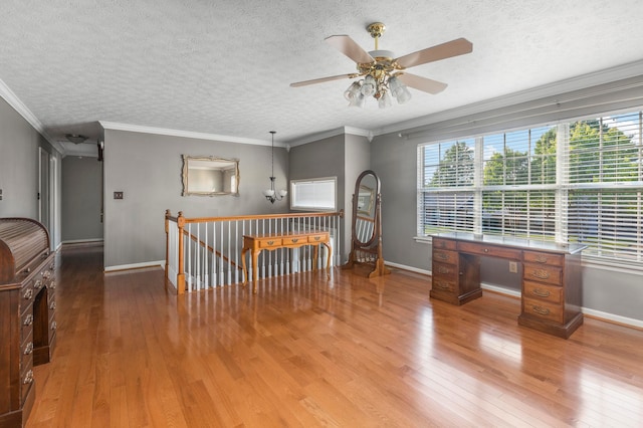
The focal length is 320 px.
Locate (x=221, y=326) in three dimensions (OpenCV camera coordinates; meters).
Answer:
(-0.98, 1.10, 3.12)

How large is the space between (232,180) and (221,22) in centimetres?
458

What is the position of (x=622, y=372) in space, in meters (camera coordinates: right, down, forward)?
(2.21, 1.16, 2.33)

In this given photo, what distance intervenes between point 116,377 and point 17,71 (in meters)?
3.18

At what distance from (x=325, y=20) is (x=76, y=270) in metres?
5.85

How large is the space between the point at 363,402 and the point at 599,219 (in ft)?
10.6

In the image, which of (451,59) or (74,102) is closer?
(451,59)

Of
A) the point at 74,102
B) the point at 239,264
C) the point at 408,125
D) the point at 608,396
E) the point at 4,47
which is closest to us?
the point at 608,396

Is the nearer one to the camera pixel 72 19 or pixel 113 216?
pixel 72 19

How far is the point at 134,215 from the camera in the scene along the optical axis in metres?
5.66

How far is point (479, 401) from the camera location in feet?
6.51

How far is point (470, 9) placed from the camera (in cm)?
217

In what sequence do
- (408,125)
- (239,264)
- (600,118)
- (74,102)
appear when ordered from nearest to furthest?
(600,118) → (74,102) → (408,125) → (239,264)

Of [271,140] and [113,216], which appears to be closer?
[113,216]

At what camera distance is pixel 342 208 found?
583 centimetres

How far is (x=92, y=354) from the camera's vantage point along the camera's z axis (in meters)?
2.56

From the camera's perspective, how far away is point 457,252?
379 cm

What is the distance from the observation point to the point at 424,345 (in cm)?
273

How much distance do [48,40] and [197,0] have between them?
1478 millimetres

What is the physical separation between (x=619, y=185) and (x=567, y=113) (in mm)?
948

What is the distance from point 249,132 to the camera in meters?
6.12

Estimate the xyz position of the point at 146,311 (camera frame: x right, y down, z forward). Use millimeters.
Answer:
(-1943, 1086, 3516)

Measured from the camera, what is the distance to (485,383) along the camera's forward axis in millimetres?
2178
